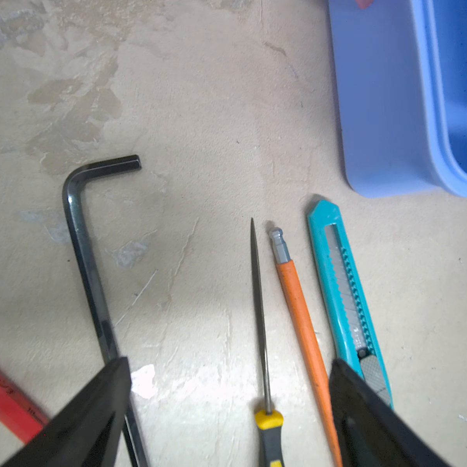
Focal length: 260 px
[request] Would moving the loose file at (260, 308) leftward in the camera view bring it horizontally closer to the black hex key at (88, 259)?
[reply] yes
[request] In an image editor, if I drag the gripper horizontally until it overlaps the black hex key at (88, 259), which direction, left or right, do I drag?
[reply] left
